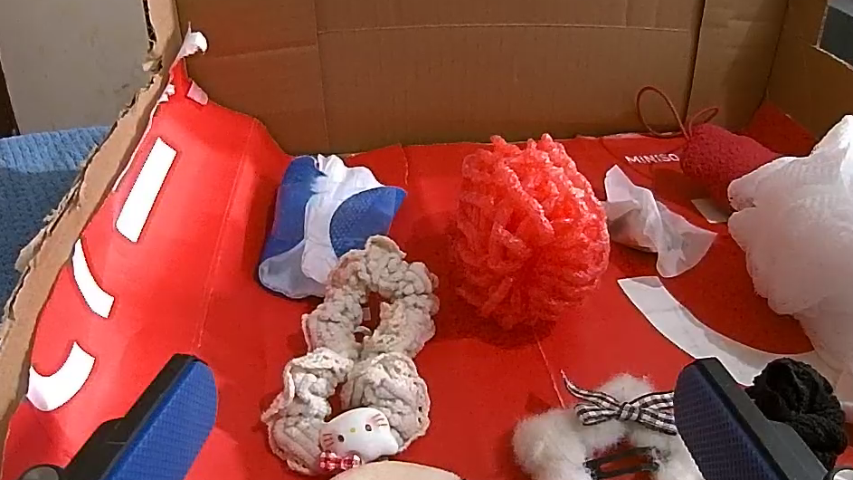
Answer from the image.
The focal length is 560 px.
The physical width of the red fuzzy plush @ (529, 243) comes out to 49 mm.
The estimated depth of the red fuzzy plush @ (529, 243) from the camera is 164 mm.
